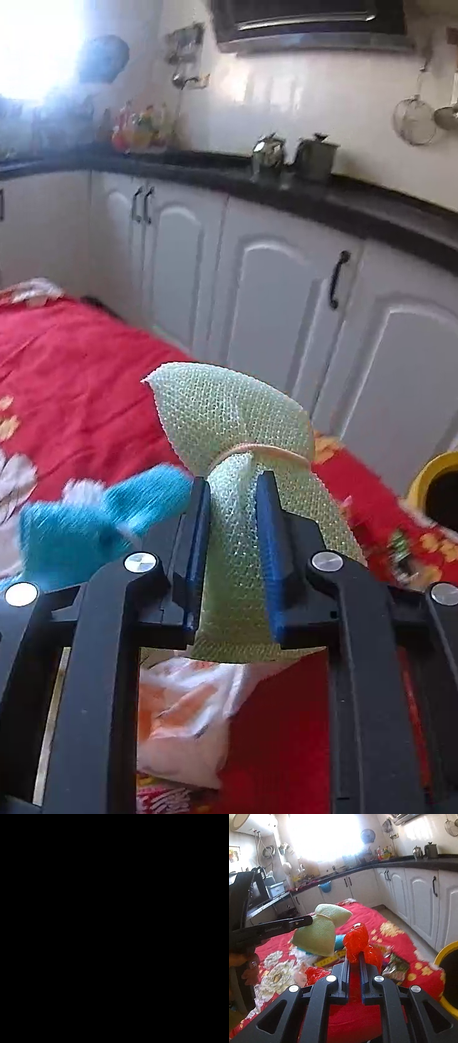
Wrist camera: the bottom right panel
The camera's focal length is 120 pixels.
<question>What's the range from the camera to pixel (269, 908)?
[A] 156.4cm
[B] 339.7cm</question>
<answer>[A]</answer>
<question>what is distance of the blue basin at (324, 887) to the camera
[A] 76.7cm
[B] 155.8cm</question>
<answer>[B]</answer>
<question>I'm trying to figure out if the red wrapper at (356, 941) or pixel (346, 980) is closer to the camera. Which?
[A] pixel (346, 980)
[B] the red wrapper at (356, 941)</question>
<answer>[A]</answer>
<question>Give me the range from the camera to pixel (329, 853).
[A] 188.5cm
[B] 123.2cm</question>
<answer>[A]</answer>
<question>Is the separation between pixel (388, 869) and the camera under 170cm?
[A] Yes
[B] No</question>
<answer>[A]</answer>
<question>quick q: pixel (391, 924) under 20cm from the cam?
[A] No
[B] Yes</question>
<answer>[A]</answer>
